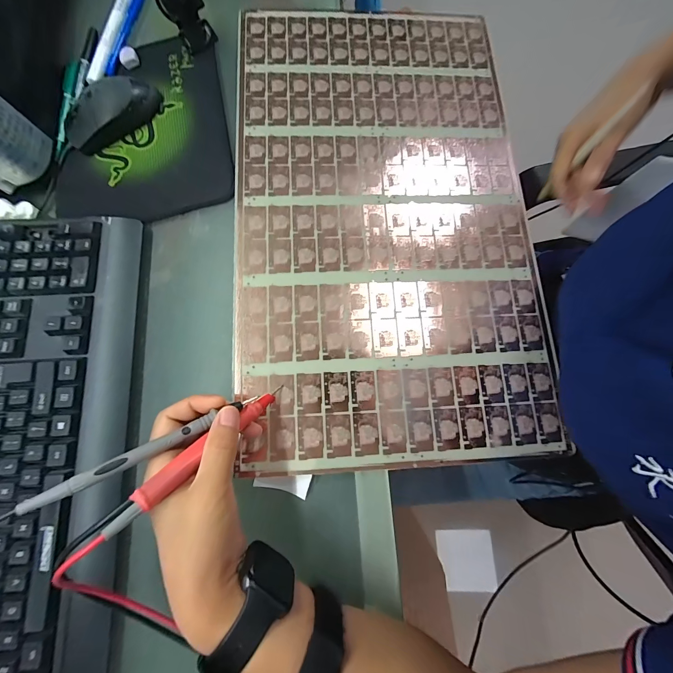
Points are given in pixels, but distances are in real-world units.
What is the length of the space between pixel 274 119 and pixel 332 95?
72mm

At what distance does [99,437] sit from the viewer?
27.0 centimetres

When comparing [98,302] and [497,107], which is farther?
[497,107]

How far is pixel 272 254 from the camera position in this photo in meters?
0.29

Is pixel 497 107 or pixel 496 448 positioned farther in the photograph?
pixel 497 107

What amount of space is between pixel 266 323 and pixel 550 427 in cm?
27.7

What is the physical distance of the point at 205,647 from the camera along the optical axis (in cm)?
17.5

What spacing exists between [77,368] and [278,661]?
0.28 m

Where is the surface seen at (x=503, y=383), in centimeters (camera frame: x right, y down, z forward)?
(15.4, 4.3, 28.2)

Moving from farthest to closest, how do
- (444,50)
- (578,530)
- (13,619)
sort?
(578,530)
(444,50)
(13,619)

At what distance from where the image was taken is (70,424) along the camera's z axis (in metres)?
0.26

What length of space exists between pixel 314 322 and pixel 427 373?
0.377ft

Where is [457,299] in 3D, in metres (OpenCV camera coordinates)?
(0.118, -0.036, 0.295)

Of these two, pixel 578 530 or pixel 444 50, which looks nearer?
pixel 444 50

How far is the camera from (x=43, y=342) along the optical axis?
274mm

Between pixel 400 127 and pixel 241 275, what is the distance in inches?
9.45

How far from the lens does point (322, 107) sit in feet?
1.08

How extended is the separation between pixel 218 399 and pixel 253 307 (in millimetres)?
93

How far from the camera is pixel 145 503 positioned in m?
0.18

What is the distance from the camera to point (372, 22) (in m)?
0.35

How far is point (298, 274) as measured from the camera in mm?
287

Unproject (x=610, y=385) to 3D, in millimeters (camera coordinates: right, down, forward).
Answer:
(202, 36, 225)

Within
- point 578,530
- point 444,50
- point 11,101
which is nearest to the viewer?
point 11,101
